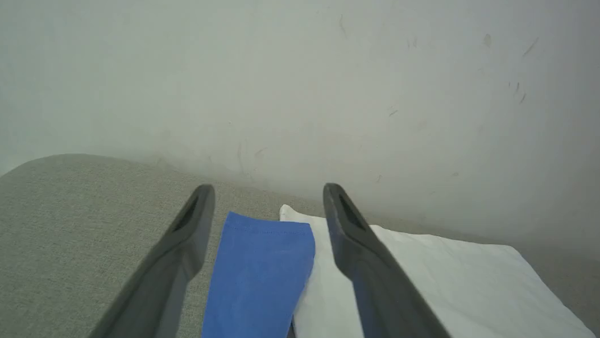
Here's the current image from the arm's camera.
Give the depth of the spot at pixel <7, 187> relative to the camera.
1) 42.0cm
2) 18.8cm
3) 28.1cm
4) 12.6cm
3) 28.1cm
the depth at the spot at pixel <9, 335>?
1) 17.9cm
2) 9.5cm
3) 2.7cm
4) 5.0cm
1) 17.9cm
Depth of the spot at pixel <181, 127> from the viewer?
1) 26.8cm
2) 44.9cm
2) 44.9cm
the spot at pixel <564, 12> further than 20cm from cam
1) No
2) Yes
2) Yes
